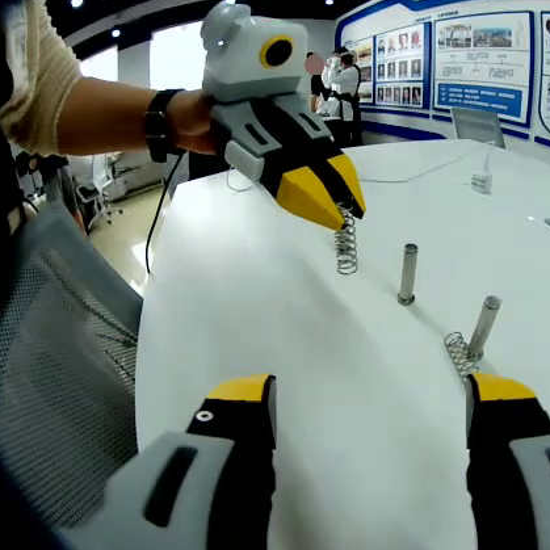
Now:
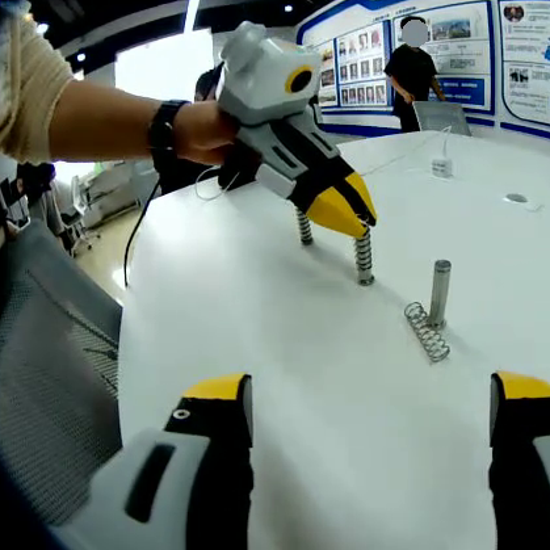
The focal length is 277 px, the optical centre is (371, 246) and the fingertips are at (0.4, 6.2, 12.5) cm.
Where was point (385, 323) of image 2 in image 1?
[421, 347]
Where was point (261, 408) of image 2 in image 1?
[284, 409]
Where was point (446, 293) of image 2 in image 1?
[490, 328]
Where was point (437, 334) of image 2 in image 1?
[473, 363]
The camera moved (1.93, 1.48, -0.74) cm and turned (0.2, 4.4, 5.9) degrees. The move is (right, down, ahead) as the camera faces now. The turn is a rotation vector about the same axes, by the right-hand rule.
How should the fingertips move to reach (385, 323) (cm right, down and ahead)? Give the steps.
Match in image 1: (421, 347)
Lens distortion: too large to triangulate
Depth by eye ~ 21.4 cm
Right of the camera ~ 1.1 cm
Down from the camera ~ 6.1 cm
From the fingertips = (right, down, depth) - fingertips = (1.1, 6.1, 21.4) - (0.4, 6.2, 12.5) = (0.7, -0.1, 8.9) cm
Would closing now pinch that exact spot? no
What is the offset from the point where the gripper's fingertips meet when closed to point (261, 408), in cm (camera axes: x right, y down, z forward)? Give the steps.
Match in image 1: (284, 409)
Lens distortion: too large to triangulate
Depth by eye ~ 14.7 cm
Right of the camera ~ -7.1 cm
Down from the camera ~ 10.5 cm
From the fingertips = (right, down, depth) - fingertips = (-7.1, 10.5, 14.7) - (0.4, 6.2, 12.5) = (-7.5, 4.3, 2.2) cm
Would closing now pinch that exact spot? no
